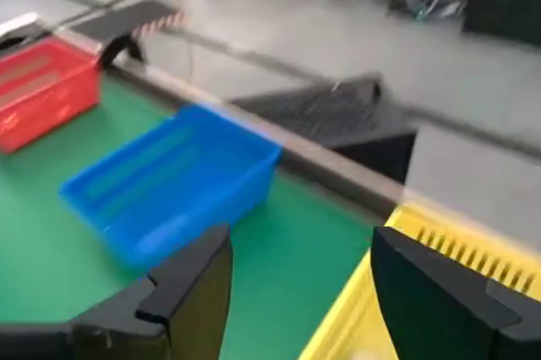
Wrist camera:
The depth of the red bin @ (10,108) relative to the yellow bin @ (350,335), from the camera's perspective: farther.
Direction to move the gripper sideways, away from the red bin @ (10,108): right.
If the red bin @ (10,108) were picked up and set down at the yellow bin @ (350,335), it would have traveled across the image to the right.
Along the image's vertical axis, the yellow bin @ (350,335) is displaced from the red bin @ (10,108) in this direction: down.
